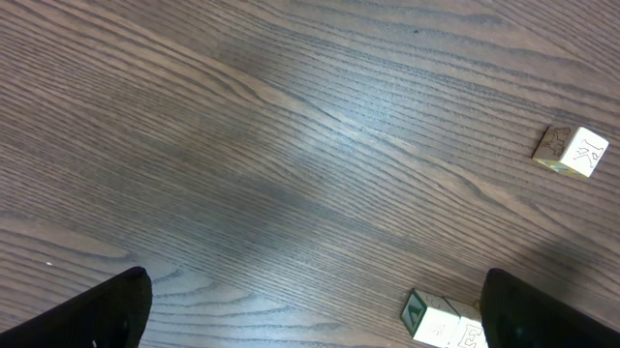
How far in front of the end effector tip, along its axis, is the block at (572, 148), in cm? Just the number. 15.0
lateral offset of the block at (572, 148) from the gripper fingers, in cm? 19.7 right
